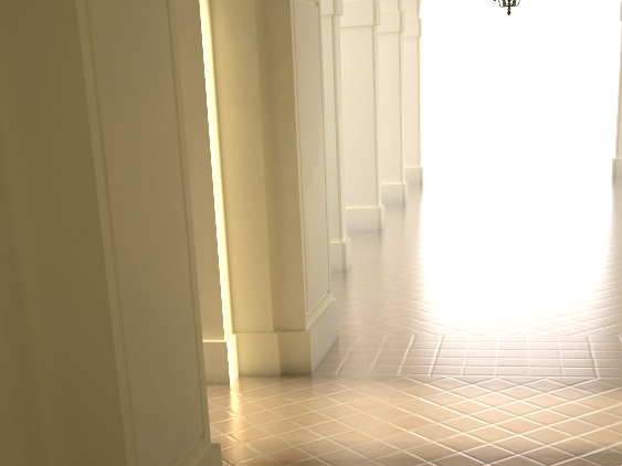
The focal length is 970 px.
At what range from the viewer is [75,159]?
4785 mm

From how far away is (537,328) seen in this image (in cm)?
1073

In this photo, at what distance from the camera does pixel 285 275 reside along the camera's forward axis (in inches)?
369

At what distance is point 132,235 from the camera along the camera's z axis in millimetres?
5202

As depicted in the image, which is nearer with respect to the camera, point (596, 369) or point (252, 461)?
point (252, 461)

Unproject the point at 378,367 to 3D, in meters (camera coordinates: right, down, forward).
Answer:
(0.67, 1.32, 9.55)

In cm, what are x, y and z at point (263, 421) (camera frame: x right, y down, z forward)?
(-40, 159, 810)

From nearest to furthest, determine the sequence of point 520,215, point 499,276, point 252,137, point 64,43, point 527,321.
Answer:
point 64,43
point 252,137
point 527,321
point 499,276
point 520,215

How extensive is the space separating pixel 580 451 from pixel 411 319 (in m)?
4.38

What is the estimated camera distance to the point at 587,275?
13.4 meters

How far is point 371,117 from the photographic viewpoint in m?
18.0

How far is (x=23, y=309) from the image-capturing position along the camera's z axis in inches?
193

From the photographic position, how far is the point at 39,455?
16.3 feet

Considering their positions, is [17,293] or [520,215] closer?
[17,293]

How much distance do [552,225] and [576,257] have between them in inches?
124

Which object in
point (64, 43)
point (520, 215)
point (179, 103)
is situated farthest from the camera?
point (520, 215)

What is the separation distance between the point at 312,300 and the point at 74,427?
4.88 meters

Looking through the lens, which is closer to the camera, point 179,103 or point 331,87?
point 179,103

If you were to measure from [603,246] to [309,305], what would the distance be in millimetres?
7363

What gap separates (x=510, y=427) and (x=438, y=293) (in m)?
5.11

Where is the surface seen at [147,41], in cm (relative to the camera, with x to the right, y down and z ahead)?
(-91, -104, 554)

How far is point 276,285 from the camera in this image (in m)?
9.40

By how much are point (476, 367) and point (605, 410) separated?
1613mm
